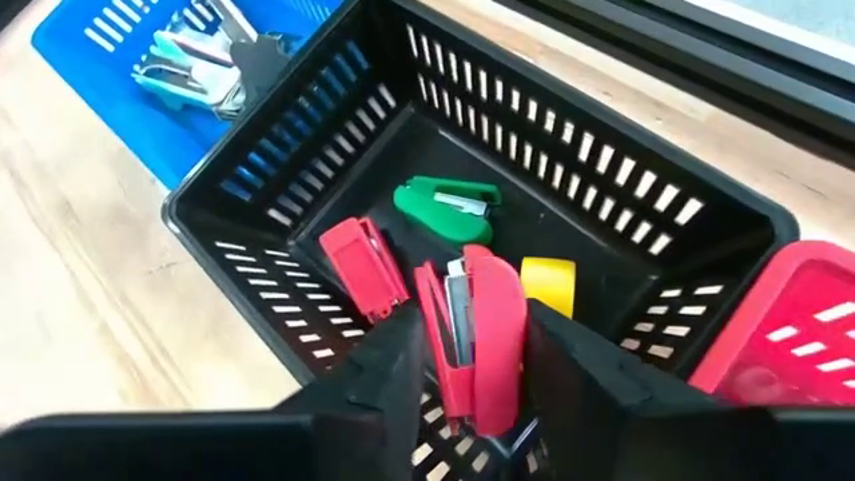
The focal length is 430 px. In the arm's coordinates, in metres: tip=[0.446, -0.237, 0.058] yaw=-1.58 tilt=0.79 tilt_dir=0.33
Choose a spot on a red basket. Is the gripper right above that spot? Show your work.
Red basket: at (779, 360)
Spot straight below the gripper: (474, 313)
Offset right in the picture: about 0.082 m
Offset up in the picture: about -0.008 m
Picture right, in the arm's axes = (cos(yaw), sin(yaw)) = (cos(-1.58), sin(-1.58)) = (-0.009, -1.000)
Picture up, in the arm's axes = (-sin(yaw), cos(yaw)) = (1.000, -0.009)
Move = offset right * picture right + offset up * picture up = 0.082 * (-0.009, -1.000) + (-0.008) * (1.000, -0.009) = (-0.009, -0.082) m
Target = tip + move = (0.446, -0.237) + (-0.009, -0.082) = (0.437, -0.319) m
Length of the move = sqrt((-0.009)^2 + (-0.082)^2) = 0.082 m
Lined up (within 0.02 m)? 0.082 >= 0.02, so no
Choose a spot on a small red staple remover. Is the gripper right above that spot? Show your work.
Small red staple remover: at (354, 246)
Spot straight below the gripper: (474, 313)
Offset right in the picture: about -0.050 m
Offset up in the picture: about 0.033 m
Picture right, in the arm's axes = (cos(yaw), sin(yaw)) = (cos(-1.58), sin(-1.58)) = (-0.009, -1.000)
Picture up, in the arm's axes = (-sin(yaw), cos(yaw)) = (1.000, -0.009)
Move = offset right * picture right + offset up * picture up = -0.050 * (-0.009, -1.000) + 0.033 * (1.000, -0.009) = (0.033, 0.050) m
Target = tip + move = (0.446, -0.237) + (0.033, 0.050) = (0.479, -0.187) m
Length of the move = sqrt(0.033^2 + 0.050^2) = 0.060 m
Lined up (within 0.02 m)? 0.060 >= 0.02, so no
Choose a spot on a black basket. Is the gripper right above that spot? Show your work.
Black basket: at (402, 100)
Spot straight below the gripper: (474, 313)
Offset right in the picture: about -0.039 m
Offset up in the picture: about 0.106 m
Picture right, in the arm's axes = (cos(yaw), sin(yaw)) = (cos(-1.58), sin(-1.58)) = (-0.009, -1.000)
Picture up, in the arm's axes = (-sin(yaw), cos(yaw)) = (1.000, -0.009)
Move = offset right * picture right + offset up * picture up = -0.039 * (-0.009, -1.000) + 0.106 * (1.000, -0.009) = (0.106, 0.038) m
Target = tip + move = (0.446, -0.237) + (0.106, 0.038) = (0.552, -0.199) m
Length of the move = sqrt(0.106^2 + 0.038^2) = 0.113 m
Lined up (within 0.02 m)? 0.113 >= 0.02, so no
